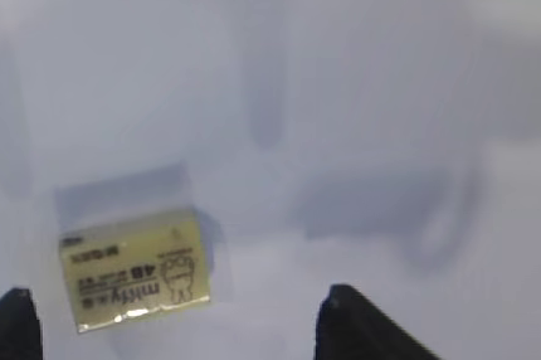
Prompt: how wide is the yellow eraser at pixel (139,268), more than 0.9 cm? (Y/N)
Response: Y.

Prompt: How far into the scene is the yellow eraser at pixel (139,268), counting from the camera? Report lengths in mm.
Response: The depth is 139 mm.

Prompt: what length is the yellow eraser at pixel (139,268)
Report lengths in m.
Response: My estimate is 0.032 m.

